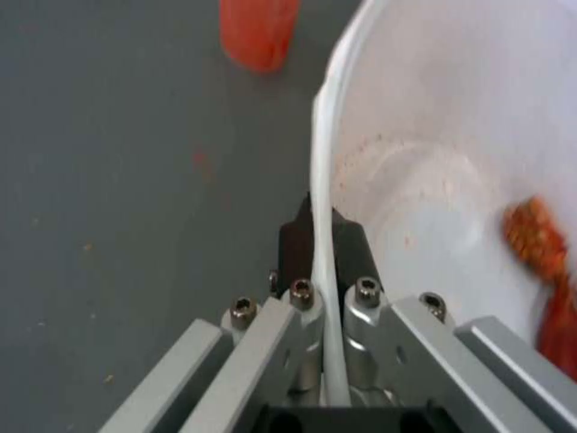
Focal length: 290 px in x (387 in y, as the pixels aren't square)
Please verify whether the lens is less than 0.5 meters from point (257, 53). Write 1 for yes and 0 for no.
1

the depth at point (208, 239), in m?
0.169 meters

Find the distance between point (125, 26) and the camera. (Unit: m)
0.216 meters

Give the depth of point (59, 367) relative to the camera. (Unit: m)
0.128 meters

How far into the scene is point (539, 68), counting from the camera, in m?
0.167 meters

